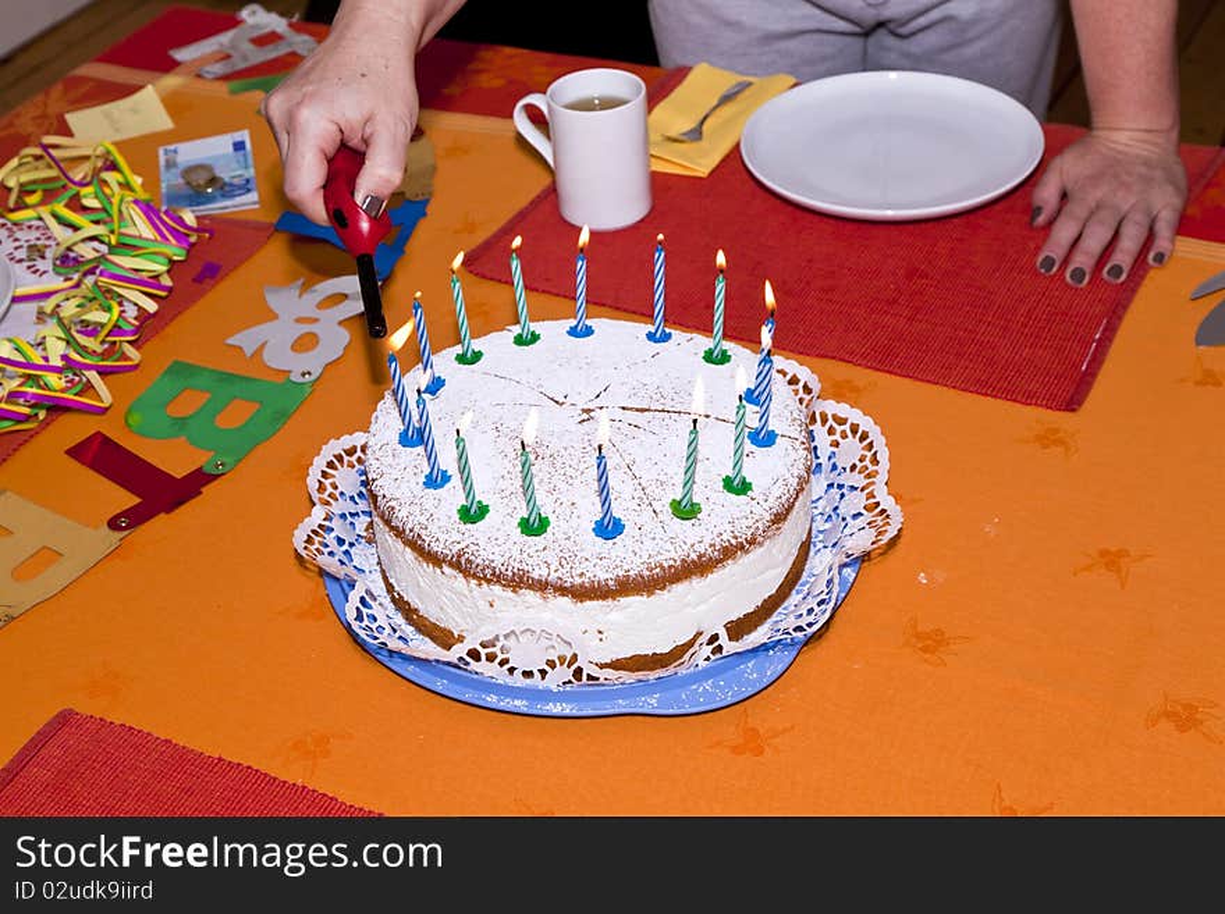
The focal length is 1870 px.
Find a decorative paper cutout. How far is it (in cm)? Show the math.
Position in the image: (212, 408)
Endpoints: (127, 412), (297, 408)
Apparent span = √((297 - 127)² + (412 - 408)²) = 170 px
Actual span ≈ 12.0 cm
Distance = focal length × actual span / apparent span = 1870 × 12.0 / 170 = 132.0 cm
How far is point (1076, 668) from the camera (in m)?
1.10
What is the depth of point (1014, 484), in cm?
121.3
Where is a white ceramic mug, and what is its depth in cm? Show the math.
Position in the image: (593, 146)
Endpoints: (572, 73), (617, 227)
Apparent span = √((617 - 572)² + (227 - 73)²) = 160 px
Actual span ≈ 12.5 cm
Distance = focal length × actual span / apparent span = 1870 × 12.5 / 160 = 146.1 cm
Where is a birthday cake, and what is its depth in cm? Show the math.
Position in the image: (590, 500)
Endpoints: (369, 495), (808, 500)
Apparent span = √((808 - 369)² + (500 - 495)²) = 439 px
Actual span ≈ 26.1 cm
Distance = focal length × actual span / apparent span = 1870 × 26.1 / 439 = 111.2 cm
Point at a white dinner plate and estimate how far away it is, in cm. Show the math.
Position in the image: (891, 143)
Endpoints: (741, 146), (1041, 143)
Apparent span = √((1041 - 741)² + (146 - 143)²) = 300 px
Actual span ≈ 24.3 cm
Distance = focal length × actual span / apparent span = 1870 × 24.3 / 300 = 151.5 cm
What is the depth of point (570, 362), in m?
1.19
